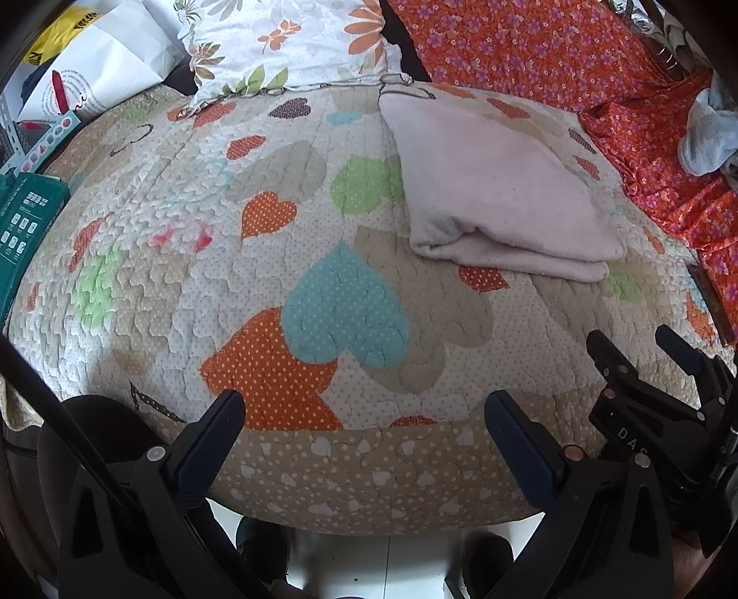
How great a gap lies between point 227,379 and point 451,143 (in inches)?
10.47

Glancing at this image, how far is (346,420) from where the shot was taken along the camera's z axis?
165 millimetres

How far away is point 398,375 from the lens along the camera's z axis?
0.173 m

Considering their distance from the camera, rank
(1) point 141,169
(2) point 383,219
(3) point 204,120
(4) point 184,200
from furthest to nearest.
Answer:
1. (3) point 204,120
2. (1) point 141,169
3. (4) point 184,200
4. (2) point 383,219

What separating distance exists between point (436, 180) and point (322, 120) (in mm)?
257

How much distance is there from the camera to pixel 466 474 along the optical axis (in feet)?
0.510

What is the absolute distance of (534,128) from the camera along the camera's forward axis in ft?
1.174

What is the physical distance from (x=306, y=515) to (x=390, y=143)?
377 mm

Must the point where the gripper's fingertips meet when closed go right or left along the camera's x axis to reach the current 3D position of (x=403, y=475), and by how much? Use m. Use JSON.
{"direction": "right", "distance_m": 0.025}

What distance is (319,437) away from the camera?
0.163 metres

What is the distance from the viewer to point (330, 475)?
6.30 inches

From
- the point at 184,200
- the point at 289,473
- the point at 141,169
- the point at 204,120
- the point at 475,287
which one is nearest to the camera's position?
the point at 289,473

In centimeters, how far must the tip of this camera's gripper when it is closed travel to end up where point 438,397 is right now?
6.2

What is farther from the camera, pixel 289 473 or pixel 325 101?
pixel 325 101

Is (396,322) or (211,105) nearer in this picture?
(396,322)

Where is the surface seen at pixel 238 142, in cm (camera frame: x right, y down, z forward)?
(-17.7, -23.5, 32.0)

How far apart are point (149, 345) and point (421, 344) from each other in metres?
0.207

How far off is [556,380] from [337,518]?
18.9cm

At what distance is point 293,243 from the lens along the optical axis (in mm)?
220

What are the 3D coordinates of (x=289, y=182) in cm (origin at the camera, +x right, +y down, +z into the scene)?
(-7.7, -13.1, 26.4)

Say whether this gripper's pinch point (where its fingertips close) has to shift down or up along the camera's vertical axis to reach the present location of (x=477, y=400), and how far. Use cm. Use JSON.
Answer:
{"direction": "down", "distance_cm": 2.3}

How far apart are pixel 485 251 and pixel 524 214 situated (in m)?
0.049

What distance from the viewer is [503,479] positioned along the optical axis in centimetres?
15.4

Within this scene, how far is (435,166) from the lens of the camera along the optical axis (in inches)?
7.83

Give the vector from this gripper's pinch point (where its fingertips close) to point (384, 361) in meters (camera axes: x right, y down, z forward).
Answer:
(0.012, -0.002, 0.046)

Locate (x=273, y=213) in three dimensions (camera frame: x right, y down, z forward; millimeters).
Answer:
(-84, -89, 241)

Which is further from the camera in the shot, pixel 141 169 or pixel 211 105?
pixel 211 105
